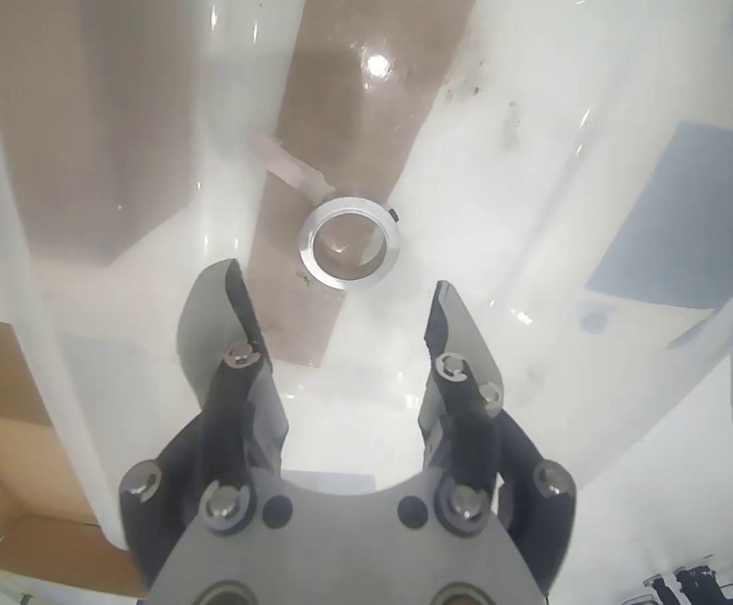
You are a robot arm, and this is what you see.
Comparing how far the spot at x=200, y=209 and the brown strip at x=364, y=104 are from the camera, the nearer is the brown strip at x=364, y=104.
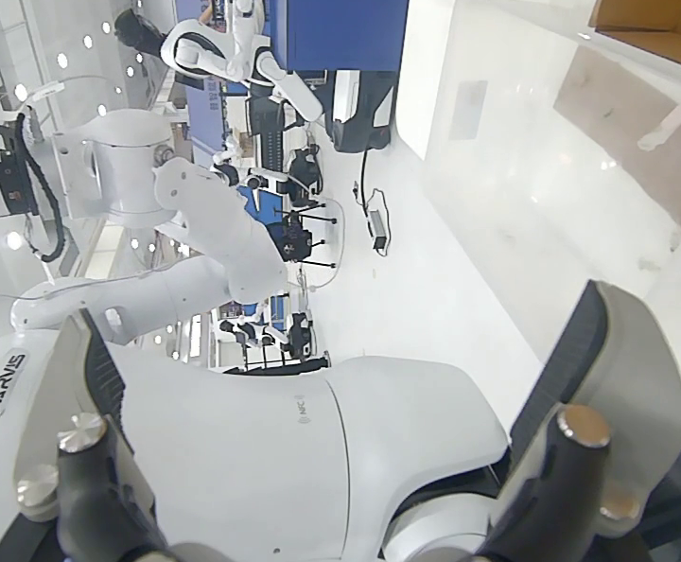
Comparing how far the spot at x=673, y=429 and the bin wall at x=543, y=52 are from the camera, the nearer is the spot at x=673, y=429.
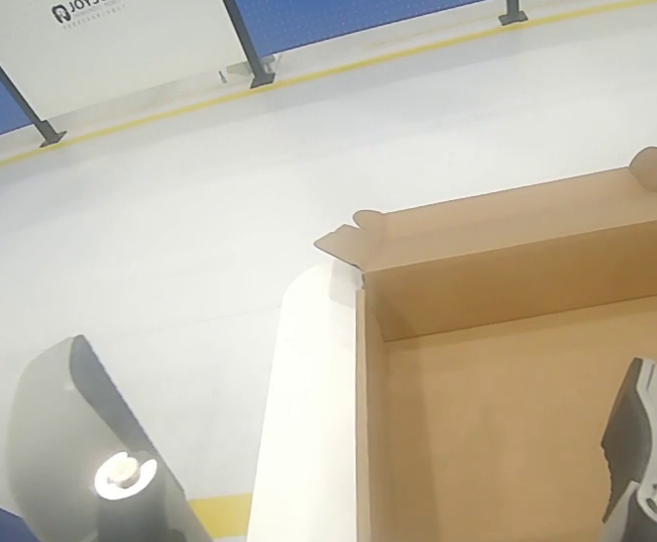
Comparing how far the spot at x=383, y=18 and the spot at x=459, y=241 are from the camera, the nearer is the spot at x=459, y=241.
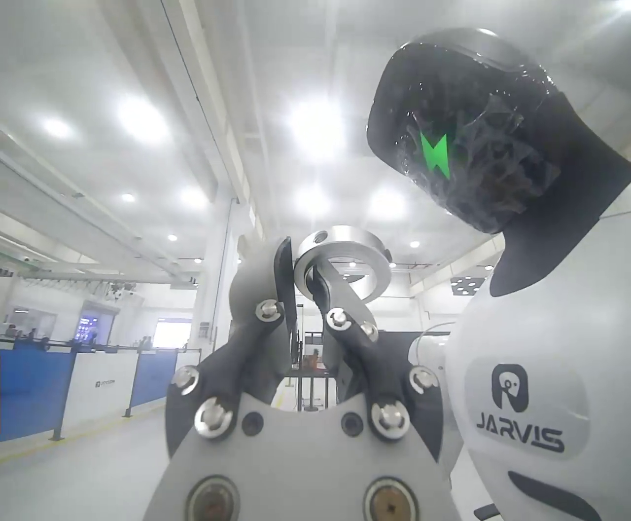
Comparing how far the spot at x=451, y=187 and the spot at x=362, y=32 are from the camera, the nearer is the spot at x=451, y=187.
